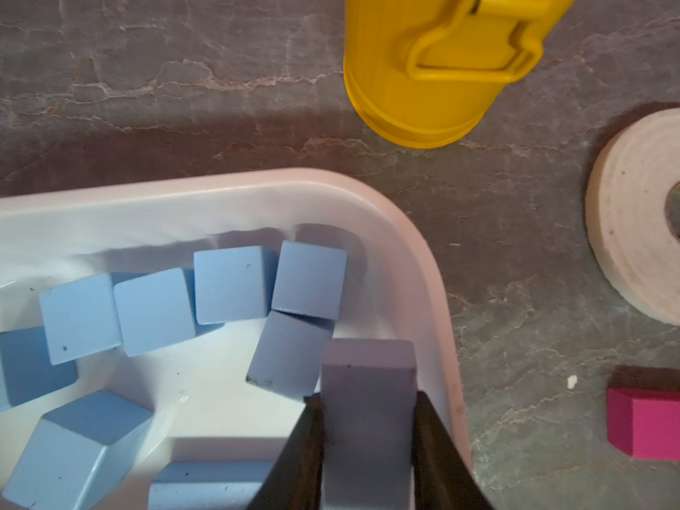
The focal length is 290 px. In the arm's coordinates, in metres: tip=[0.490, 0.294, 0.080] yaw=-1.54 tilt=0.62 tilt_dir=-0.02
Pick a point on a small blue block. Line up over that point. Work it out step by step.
Small blue block: at (310, 277)
Spot straight below the gripper: (365, 413)
Offset right in the picture ≈ -0.024 m
Offset up in the picture ≈ 0.044 m
Picture right, in the arm's axes = (cos(yaw), sin(yaw)) = (cos(-1.54), sin(-1.54)) = (0.031, -1.000)
Picture up, in the arm's axes = (-sin(yaw), cos(yaw)) = (1.000, 0.031)
Move = offset right × picture right + offset up × picture up = -0.024 × (0.031, -1.000) + 0.044 × (1.000, 0.031) = (0.043, 0.025) m
New position = tip + move = (0.490, 0.294) + (0.043, 0.025) = (0.533, 0.319) m
Length of the move = √(0.043² + 0.025²) = 0.050 m
Already lined up (within 0.02 m)? 0.050 ≥ 0.02, so no
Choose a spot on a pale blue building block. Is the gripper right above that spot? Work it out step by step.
Pale blue building block: at (77, 457)
Spot straight below the gripper: (365, 413)
Offset right in the picture ≈ -0.113 m
Offset up in the picture ≈ -0.025 m
Picture right, in the arm's axes = (cos(yaw), sin(yaw)) = (cos(-1.54), sin(-1.54)) = (0.031, -1.000)
Picture up, in the arm's axes = (-sin(yaw), cos(yaw)) = (1.000, 0.031)
Move = offset right × picture right + offset up × picture up = -0.113 × (0.031, -1.000) + (-0.025) × (1.000, 0.031) = (-0.029, 0.112) m
New position = tip + move = (0.490, 0.294) + (-0.029, 0.112) = (0.461, 0.406) m
Length of the move = √((-0.029)² + 0.112²) = 0.116 m
Lined up (within 0.02 m)? 0.116 ≥ 0.02, so no
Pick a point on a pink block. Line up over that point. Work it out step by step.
Pink block: at (661, 426)
Spot straight below the gripper: (365, 413)
Offset right in the picture ≈ 0.156 m
Offset up in the picture ≈ -0.025 m
Picture right, in the arm's axes = (cos(yaw), sin(yaw)) = (cos(-1.54), sin(-1.54)) = (0.031, -1.000)
Picture up, in the arm's axes = (-sin(yaw), cos(yaw)) = (1.000, 0.031)
Move = offset right × picture right + offset up × picture up = 0.156 × (0.031, -1.000) + (-0.025) × (1.000, 0.031) = (-0.020, -0.157) m
New position = tip + move = (0.490, 0.294) + (-0.020, -0.157) = (0.470, 0.137) m
Length of the move = √((-0.020)² + (-0.157)²) = 0.158 m
Already lined up (within 0.02 m)? 0.158 ≥ 0.02, so no
